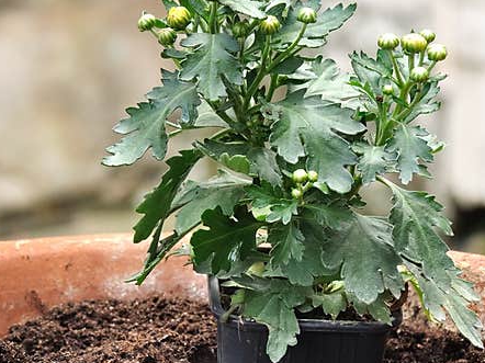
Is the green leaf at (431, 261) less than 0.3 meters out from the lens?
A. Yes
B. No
B.
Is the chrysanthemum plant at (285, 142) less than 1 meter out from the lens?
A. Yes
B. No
A.
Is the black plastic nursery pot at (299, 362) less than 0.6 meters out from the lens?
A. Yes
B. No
B.
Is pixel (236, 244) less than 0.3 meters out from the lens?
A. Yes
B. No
B.
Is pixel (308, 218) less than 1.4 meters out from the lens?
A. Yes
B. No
A.
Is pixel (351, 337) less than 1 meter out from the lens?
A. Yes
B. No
A.
